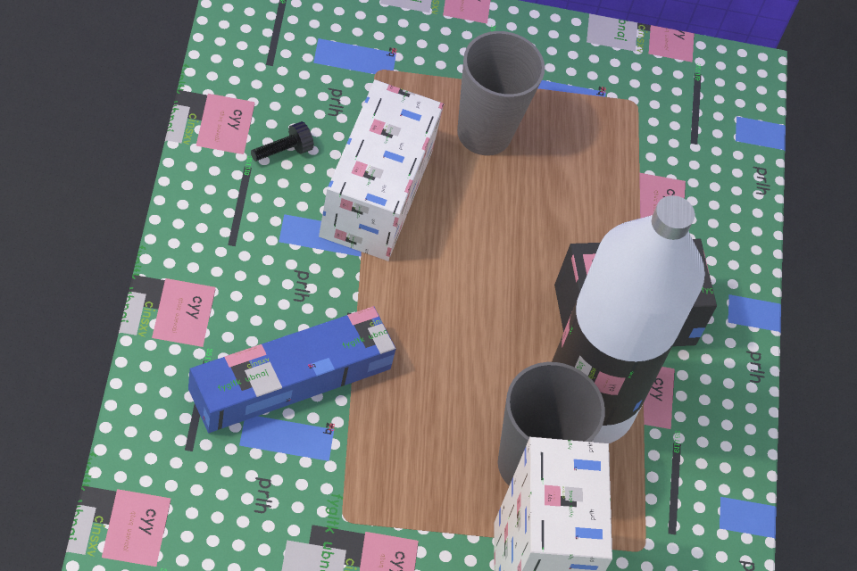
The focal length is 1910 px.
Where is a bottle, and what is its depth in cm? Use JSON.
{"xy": [633, 310], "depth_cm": 149.8}
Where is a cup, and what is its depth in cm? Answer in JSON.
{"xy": [548, 410], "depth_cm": 165.2}
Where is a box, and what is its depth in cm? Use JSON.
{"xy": [556, 509], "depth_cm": 147.2}
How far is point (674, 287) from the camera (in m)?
1.49
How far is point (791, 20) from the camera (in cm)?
288.0
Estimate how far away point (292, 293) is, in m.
1.73
